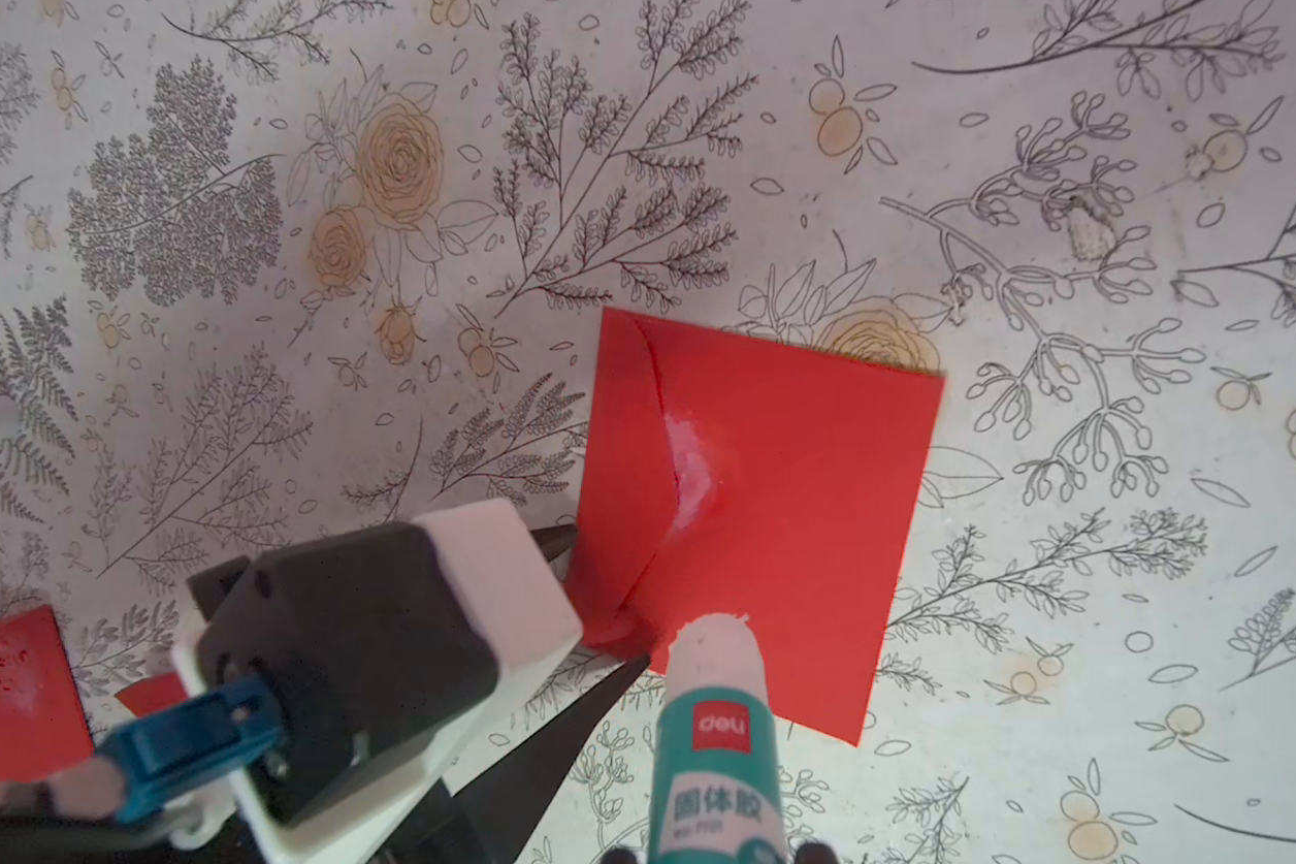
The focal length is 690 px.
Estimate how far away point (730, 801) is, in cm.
9.0
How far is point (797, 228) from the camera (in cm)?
20.8
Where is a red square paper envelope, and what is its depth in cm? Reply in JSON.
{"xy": [755, 446], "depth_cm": 22.1}
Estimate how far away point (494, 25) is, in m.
0.232
